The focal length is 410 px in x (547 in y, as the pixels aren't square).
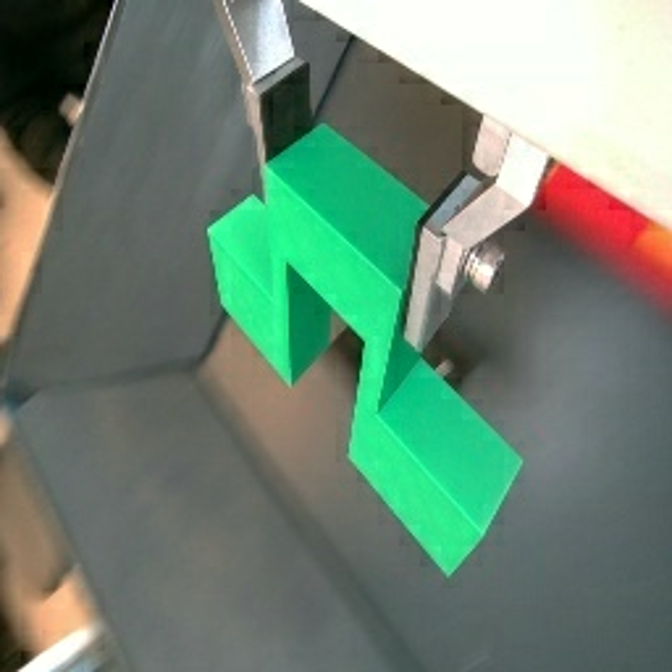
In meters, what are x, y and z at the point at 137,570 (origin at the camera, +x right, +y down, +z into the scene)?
(-0.204, 0.189, 0.434)

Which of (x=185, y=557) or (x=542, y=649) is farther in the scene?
(x=185, y=557)

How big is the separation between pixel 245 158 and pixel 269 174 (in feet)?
1.120

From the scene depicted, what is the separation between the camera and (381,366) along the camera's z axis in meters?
0.146

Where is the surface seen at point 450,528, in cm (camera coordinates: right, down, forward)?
(4.8, 5.7, 16.0)

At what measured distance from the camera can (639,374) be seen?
1.093 ft

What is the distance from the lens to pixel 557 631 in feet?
1.181

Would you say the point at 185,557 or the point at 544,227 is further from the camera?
the point at 185,557

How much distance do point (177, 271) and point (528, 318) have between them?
38.9 cm

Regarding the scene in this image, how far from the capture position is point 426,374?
176mm

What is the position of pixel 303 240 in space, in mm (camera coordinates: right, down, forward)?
(-9, -26, 151)

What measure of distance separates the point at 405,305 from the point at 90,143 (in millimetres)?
425

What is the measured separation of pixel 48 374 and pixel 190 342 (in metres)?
0.174

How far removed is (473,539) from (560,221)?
28.9 centimetres

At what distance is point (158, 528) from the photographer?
0.454 metres

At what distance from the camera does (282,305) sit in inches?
7.45

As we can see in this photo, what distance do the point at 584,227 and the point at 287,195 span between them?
11.89 inches

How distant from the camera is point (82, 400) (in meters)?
0.510

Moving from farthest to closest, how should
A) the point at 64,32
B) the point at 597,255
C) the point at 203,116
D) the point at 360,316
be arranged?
1. the point at 64,32
2. the point at 203,116
3. the point at 597,255
4. the point at 360,316

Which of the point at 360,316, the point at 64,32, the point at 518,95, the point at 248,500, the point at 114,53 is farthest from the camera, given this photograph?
the point at 64,32

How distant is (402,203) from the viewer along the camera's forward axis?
14.1cm

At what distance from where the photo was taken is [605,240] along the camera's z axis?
12.98 inches

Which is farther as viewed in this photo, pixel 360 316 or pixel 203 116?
pixel 203 116
